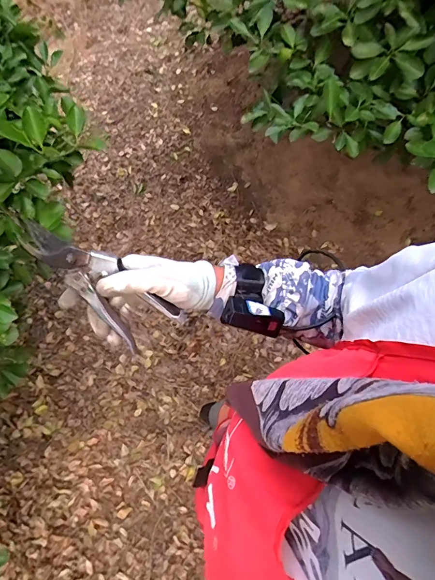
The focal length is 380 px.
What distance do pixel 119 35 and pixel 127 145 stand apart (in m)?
0.849

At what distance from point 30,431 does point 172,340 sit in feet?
1.893

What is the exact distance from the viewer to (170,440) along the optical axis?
1315mm

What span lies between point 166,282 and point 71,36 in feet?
7.888

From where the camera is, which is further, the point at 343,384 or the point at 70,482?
the point at 70,482

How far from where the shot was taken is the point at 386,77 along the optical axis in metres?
0.590

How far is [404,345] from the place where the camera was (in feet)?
0.821

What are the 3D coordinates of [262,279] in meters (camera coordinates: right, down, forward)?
(0.054, -0.012, 0.450)

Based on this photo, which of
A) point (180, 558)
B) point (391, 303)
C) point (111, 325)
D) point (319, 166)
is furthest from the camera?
point (319, 166)

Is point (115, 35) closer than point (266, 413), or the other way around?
point (266, 413)

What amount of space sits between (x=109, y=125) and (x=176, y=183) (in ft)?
1.637

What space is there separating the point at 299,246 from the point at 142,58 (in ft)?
4.763

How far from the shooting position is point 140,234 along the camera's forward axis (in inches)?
67.55

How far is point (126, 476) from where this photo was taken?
1.259 metres

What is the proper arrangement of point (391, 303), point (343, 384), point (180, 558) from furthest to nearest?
point (180, 558) → point (391, 303) → point (343, 384)

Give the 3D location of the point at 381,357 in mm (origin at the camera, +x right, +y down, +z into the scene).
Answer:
(114, 47, 265)

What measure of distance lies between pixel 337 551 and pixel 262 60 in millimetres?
662

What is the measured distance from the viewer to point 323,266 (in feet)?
5.120

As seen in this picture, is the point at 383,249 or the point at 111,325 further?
the point at 383,249

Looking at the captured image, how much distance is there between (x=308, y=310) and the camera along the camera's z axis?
17.92 inches

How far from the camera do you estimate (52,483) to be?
1.221 metres

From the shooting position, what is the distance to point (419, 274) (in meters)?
0.269

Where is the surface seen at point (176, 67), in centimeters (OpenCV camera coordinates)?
(-22.1, -120.1, 205.2)
